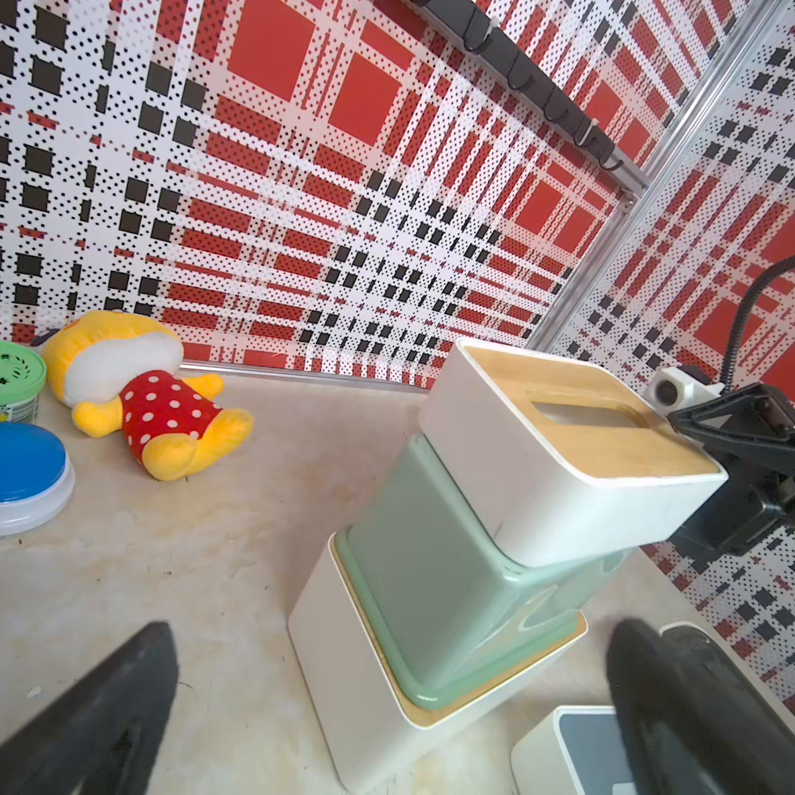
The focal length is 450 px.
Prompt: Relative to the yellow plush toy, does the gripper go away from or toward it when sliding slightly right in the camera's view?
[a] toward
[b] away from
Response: [b] away from

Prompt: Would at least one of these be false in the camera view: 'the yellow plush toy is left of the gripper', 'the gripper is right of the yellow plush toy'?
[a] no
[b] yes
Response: [a] no

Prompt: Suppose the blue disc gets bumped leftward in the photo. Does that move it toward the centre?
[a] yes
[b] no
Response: [b] no

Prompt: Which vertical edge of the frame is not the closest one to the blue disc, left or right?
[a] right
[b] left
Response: [a] right

